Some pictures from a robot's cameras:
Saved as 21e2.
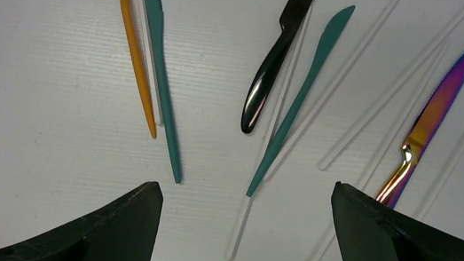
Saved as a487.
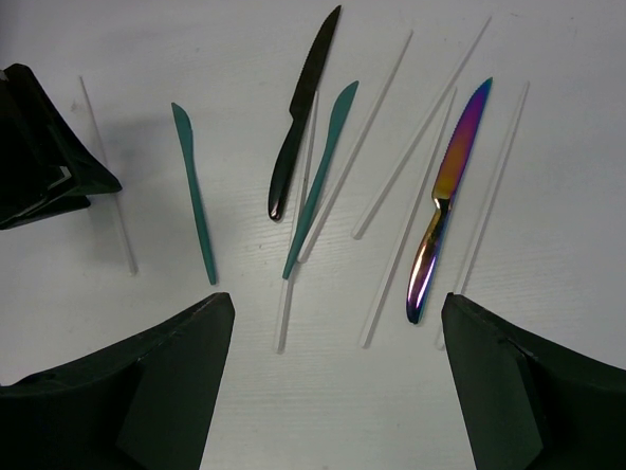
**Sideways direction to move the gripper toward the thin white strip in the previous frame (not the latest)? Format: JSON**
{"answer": "right"}

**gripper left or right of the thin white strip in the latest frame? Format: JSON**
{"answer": "right"}

